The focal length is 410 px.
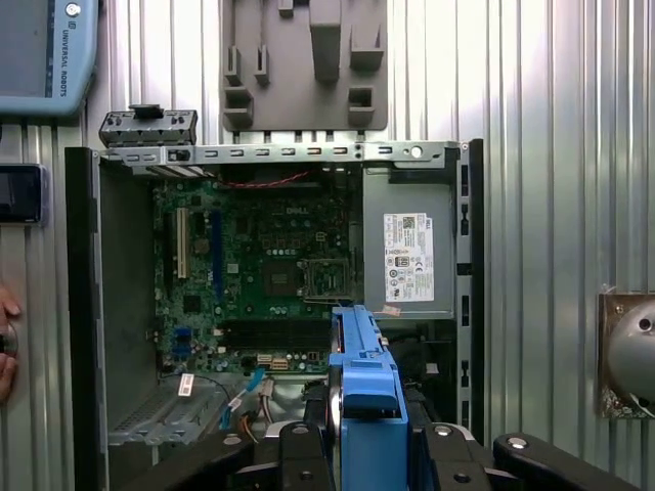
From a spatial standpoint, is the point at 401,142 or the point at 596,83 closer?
the point at 401,142

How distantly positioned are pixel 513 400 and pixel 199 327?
0.411 metres

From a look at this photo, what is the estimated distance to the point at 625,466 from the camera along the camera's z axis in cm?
51.5

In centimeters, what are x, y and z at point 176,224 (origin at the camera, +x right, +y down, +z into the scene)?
(-18.7, -3.2, 50.0)

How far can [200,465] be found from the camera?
0.095m

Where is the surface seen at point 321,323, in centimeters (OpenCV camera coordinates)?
(-0.7, 9.0, 49.7)

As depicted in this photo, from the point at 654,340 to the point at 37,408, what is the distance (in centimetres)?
77.2

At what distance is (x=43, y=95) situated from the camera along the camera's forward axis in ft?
1.595

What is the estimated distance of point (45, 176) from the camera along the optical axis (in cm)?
51.8

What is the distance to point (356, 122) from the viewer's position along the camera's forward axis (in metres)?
0.503

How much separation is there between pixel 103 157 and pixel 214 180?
0.156 metres

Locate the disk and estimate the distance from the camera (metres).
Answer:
(364,380), 0.133 metres

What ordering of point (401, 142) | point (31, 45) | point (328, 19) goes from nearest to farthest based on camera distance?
point (401, 142), point (328, 19), point (31, 45)

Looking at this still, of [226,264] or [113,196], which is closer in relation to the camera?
[113,196]

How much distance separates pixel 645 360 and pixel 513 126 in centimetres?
31.6

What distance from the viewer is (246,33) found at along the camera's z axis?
505 mm

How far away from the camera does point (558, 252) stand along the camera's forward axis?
510 mm

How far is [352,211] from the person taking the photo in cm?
49.5
